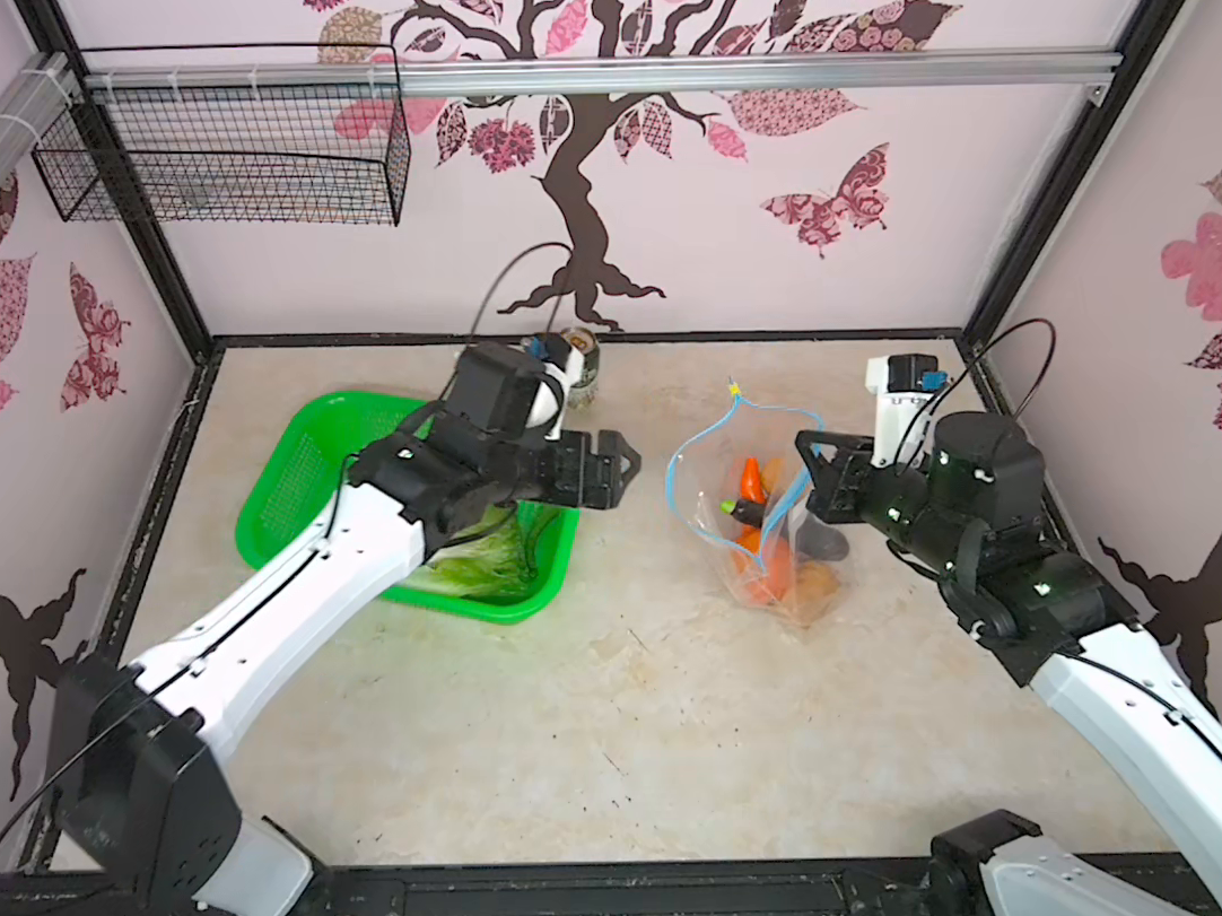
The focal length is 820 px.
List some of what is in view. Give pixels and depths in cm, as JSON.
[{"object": "black wire basket", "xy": [137, 137], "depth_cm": 96.5}]
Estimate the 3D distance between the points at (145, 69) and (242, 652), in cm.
76.9
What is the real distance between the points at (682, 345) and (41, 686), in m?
0.92
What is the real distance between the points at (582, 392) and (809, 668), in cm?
44.8
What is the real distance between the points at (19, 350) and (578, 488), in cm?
62.1
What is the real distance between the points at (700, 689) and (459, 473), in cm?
48.3
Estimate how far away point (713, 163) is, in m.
1.07
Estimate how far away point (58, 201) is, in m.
0.87
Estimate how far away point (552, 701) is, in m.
0.90
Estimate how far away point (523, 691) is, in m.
0.90
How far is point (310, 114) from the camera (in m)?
0.95
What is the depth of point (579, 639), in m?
0.94
